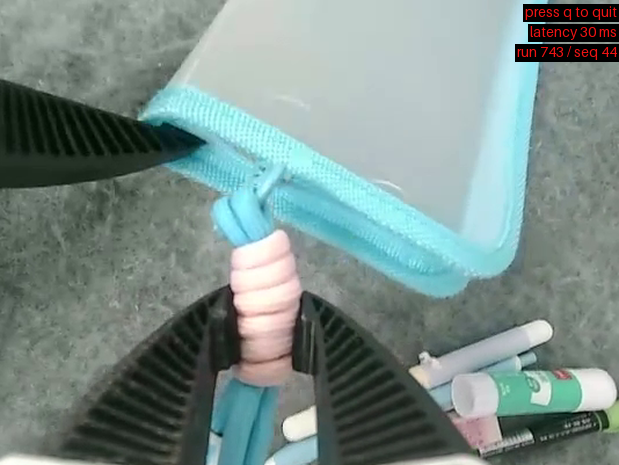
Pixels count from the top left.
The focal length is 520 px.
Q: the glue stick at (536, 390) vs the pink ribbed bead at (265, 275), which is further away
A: glue stick
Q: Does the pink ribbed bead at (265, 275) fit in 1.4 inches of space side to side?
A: yep
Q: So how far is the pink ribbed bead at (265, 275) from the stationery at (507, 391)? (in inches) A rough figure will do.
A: 7
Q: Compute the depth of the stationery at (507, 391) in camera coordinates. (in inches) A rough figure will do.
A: 10
